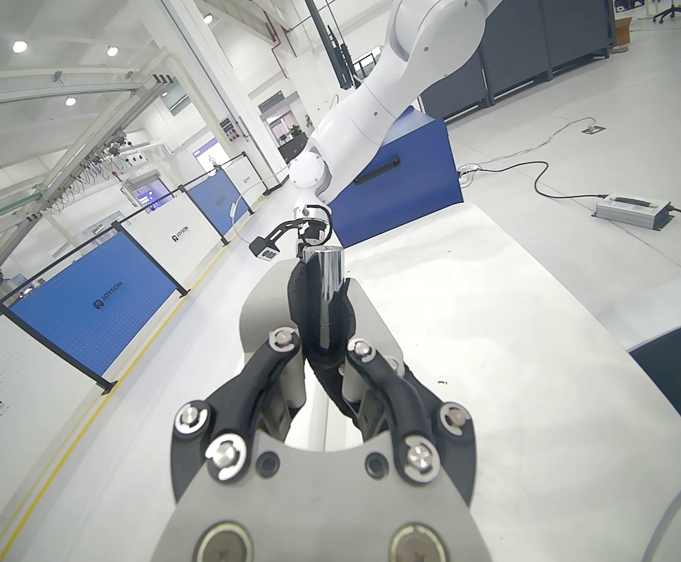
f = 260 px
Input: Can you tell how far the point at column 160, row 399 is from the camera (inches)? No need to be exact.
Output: Approx. 71 inches.
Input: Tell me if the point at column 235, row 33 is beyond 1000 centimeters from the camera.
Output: No.
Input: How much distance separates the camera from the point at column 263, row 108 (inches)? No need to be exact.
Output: Approx. 265 inches.
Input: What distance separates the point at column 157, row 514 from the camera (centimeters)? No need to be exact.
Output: Approx. 108 centimeters.
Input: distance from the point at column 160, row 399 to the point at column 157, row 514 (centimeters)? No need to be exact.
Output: Approx. 88 centimeters.
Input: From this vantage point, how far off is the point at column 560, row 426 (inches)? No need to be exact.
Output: Approx. 10 inches.
